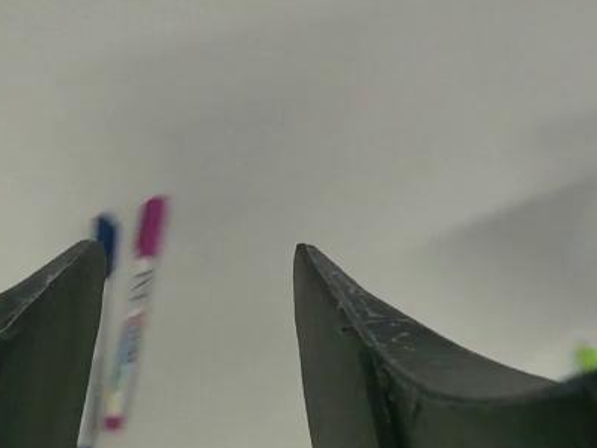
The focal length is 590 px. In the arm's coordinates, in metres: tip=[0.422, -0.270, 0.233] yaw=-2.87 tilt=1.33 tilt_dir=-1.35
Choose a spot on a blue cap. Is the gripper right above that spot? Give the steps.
Blue cap: pixel (106, 227)
Going straight down, the gripper lands at: (158, 378)
Gap right in the image ≈ -0.038 m
Gap up in the image ≈ 0.088 m
Image right, in the arm's axes = (cos(yaw), sin(yaw)) = (cos(-2.87), sin(-2.87)) = (-0.963, -0.268)
Image up, in the arm's axes = (-sin(yaw), cos(yaw)) = (0.268, -0.963)
Move = gap right · image right + gap up · image up = -0.038 · (-0.963, -0.268) + 0.088 · (0.268, -0.963) = (0.060, -0.075) m
New position = tip + move = (0.422, -0.270) + (0.060, -0.075) = (0.482, -0.345) m
Distance to move = √(0.060² + (-0.075)²) = 0.096 m
Lined up (within 0.02 m)? 0.096 ≥ 0.02, so no
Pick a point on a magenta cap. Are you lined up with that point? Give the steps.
Magenta cap: pixel (152, 215)
Going straight down, the gripper lands at: (158, 378)
Gap right in the image ≈ -0.010 m
Gap up in the image ≈ 0.098 m
Image right, in the arm's axes = (cos(yaw), sin(yaw)) = (cos(-2.87), sin(-2.87)) = (-0.963, -0.268)
Image up, in the arm's axes = (-sin(yaw), cos(yaw)) = (0.268, -0.963)
Move = gap right · image right + gap up · image up = -0.010 · (-0.963, -0.268) + 0.098 · (0.268, -0.963) = (0.036, -0.092) m
New position = tip + move = (0.422, -0.270) + (0.036, -0.092) = (0.458, -0.362) m
Distance to move = √(0.036² + (-0.092)²) = 0.099 m
Lined up (within 0.02 m)? 0.099 ≥ 0.02, so no
